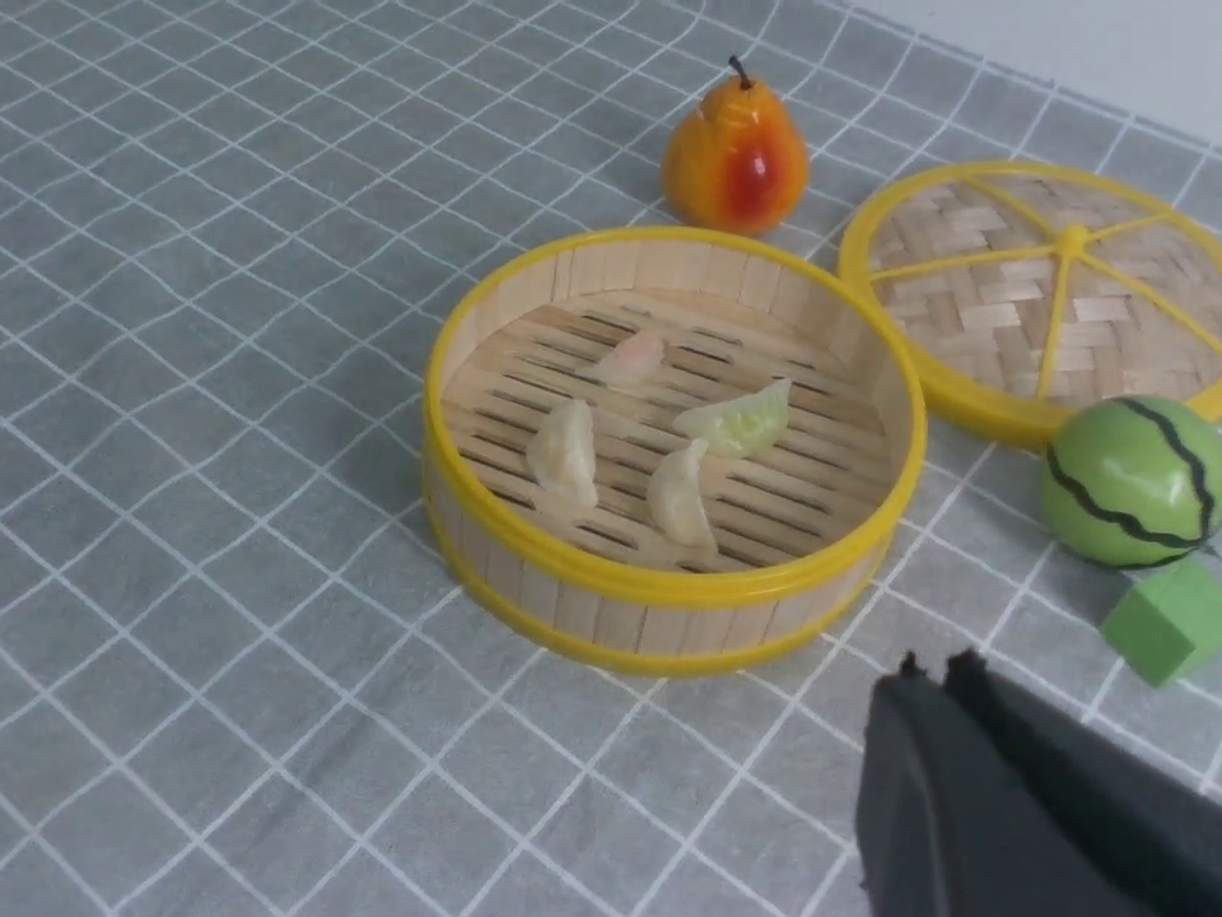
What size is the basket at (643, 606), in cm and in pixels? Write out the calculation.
Physical size ≈ 21.2 cm
Opposite edges: (424, 451), (923, 451)
Apparent size = 923 - 424 = 499 px
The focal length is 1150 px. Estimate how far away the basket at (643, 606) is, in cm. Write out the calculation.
Distance from the camera = focal length · physical size / apparent size = 1150 · 21.2 / 499 = 48.9 cm
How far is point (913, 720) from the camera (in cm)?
9.9
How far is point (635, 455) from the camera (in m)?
0.537
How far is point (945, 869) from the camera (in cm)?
8.3
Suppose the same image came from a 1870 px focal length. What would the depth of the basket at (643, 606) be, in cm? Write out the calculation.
Distance from the camera = focal length · physical size / apparent size = 1870 · 21.2 / 499 = 79.4 cm
